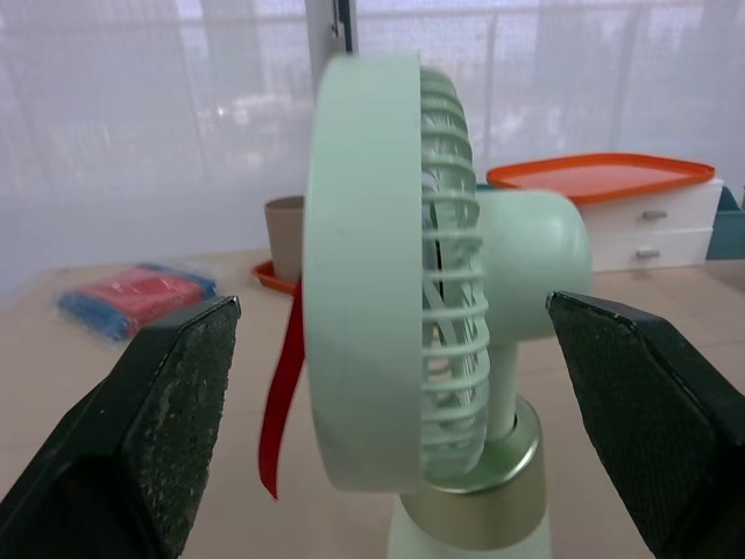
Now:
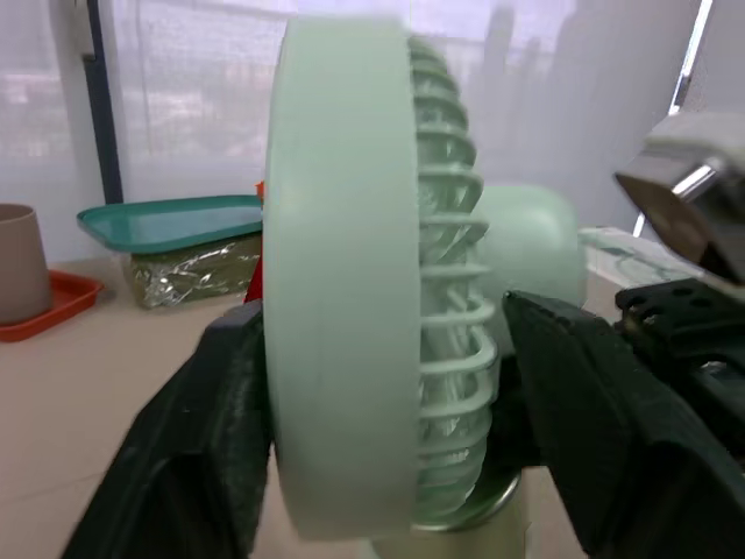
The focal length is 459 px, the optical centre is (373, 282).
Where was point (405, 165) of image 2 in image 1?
moved
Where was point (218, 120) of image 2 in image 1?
hidden
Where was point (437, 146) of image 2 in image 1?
moved
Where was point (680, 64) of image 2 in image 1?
out of view
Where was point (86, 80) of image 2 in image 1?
hidden
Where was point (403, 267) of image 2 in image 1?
moved
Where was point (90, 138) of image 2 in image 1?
hidden
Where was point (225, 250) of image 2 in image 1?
hidden
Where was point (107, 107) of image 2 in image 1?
hidden
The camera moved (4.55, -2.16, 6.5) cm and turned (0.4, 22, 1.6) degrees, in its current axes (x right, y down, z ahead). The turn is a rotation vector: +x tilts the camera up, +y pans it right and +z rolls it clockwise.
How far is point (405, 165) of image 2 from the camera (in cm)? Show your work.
Same point in image 1: it moved, so can't triangulate
Depth by eye: about 7.0 cm
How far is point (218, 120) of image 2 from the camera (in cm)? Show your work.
Same point in image 1: hidden, so can't triangulate
Depth by eye: about 73.7 cm
